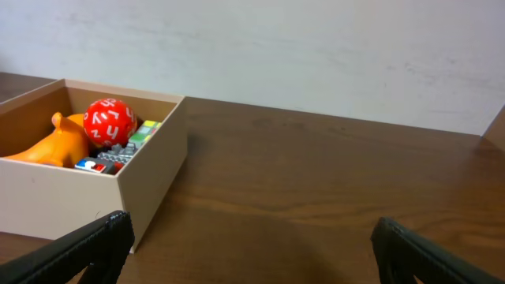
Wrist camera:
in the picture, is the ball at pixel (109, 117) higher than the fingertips Yes.
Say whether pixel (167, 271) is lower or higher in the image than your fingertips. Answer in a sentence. Pixel (167, 271) is lower in the image.
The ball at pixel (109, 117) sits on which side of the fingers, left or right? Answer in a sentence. Horizontally, the ball at pixel (109, 117) is offset from the gripper to the left.
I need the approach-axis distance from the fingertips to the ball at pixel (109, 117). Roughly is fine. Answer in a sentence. Only counting the approach direction, the ball at pixel (109, 117) is forward of the fingertip plane by 9 in.
